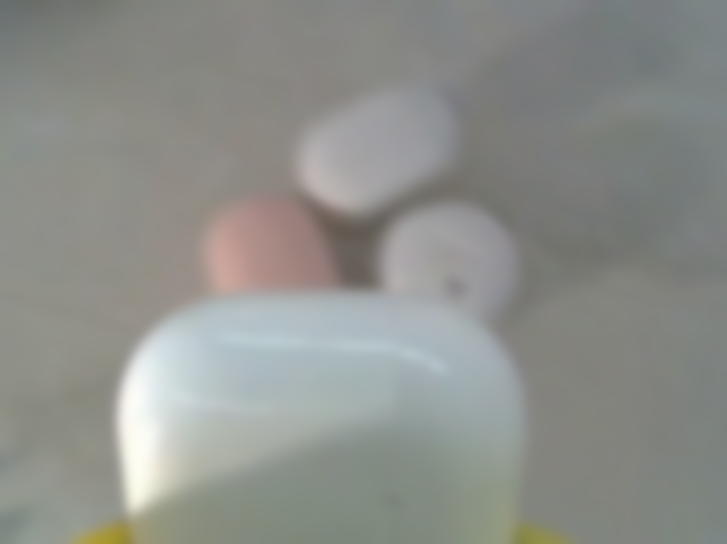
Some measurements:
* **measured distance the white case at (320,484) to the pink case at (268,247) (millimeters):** 169
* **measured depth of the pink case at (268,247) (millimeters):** 231
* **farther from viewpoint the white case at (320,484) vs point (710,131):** point (710,131)
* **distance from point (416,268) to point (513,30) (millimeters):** 124
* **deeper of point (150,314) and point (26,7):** point (26,7)
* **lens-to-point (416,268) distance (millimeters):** 230
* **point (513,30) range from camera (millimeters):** 290
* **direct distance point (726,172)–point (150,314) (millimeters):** 221
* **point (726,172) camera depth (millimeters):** 261
